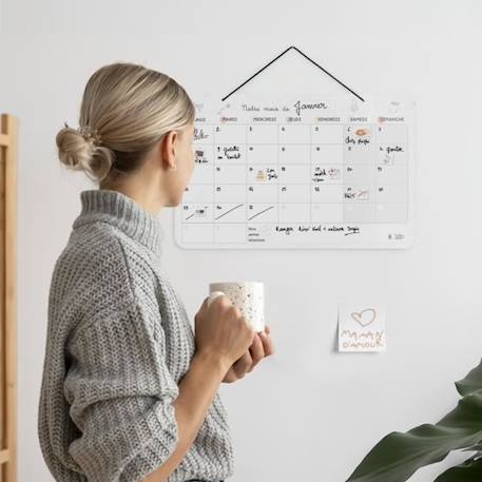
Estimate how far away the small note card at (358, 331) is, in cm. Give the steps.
Edge pixels: (360, 304), (360, 353)
Physical size ≈ 12.3 cm
Size in the image = 353 - 304 = 49 px
Focal length ≈ 860 px
Depth = focal length * physical size / size in the image = 860 * 12.3 / 49 = 215.9 cm
